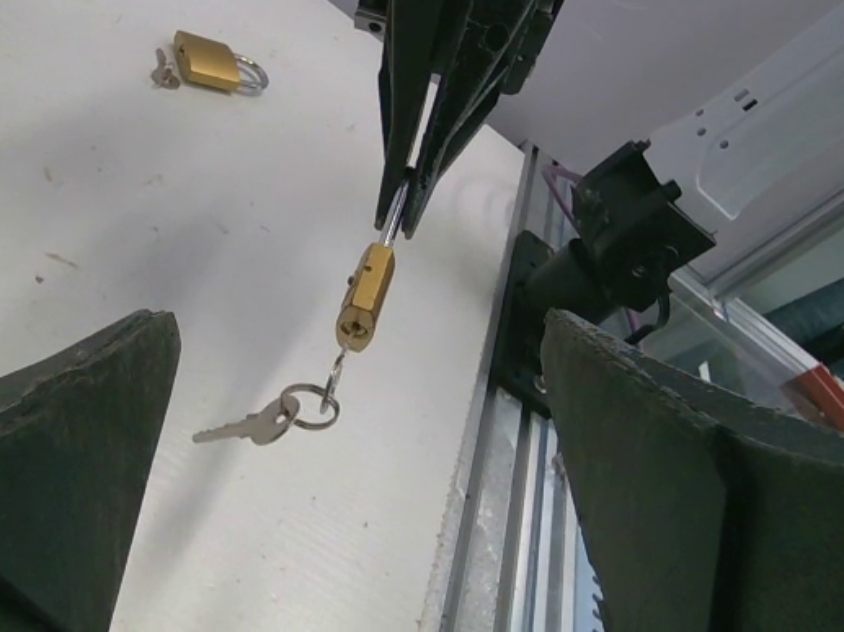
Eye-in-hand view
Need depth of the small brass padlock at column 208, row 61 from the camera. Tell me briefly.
45.9 cm or so.

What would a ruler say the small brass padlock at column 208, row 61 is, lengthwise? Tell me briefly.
Around 7.6 cm long.

